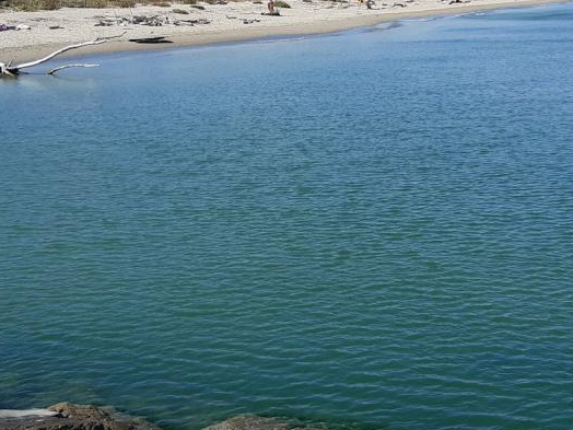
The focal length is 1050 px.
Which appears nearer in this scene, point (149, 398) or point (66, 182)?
point (149, 398)

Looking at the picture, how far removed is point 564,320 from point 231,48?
54617mm

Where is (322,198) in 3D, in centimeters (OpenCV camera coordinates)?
(93, -42, 2722)

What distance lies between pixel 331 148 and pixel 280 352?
58.1ft

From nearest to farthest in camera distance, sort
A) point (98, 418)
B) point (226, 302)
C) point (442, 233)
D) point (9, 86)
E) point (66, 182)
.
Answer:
point (98, 418) < point (226, 302) < point (442, 233) < point (66, 182) < point (9, 86)

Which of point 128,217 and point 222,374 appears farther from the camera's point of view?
point 128,217

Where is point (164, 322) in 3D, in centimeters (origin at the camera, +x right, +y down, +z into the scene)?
(-216, 191, 1868)

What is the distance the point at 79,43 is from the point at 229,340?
51853 mm

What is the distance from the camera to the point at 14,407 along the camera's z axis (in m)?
15.4

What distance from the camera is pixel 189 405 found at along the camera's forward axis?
15.5 metres

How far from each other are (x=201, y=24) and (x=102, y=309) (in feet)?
209

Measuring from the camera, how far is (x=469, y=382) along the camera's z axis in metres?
15.7

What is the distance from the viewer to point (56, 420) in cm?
1315

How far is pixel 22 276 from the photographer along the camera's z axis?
2141cm

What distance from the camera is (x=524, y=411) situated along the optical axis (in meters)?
14.7

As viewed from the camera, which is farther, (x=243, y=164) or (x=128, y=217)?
(x=243, y=164)

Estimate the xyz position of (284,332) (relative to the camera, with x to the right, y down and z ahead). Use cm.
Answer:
(-2, 201, 1799)

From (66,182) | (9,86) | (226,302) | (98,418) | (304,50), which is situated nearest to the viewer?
(98,418)

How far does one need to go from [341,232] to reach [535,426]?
33.2ft

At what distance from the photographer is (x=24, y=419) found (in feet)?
45.5

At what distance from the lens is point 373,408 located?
1510cm

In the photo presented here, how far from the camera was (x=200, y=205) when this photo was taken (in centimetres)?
2705

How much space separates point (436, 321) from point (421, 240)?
200 inches
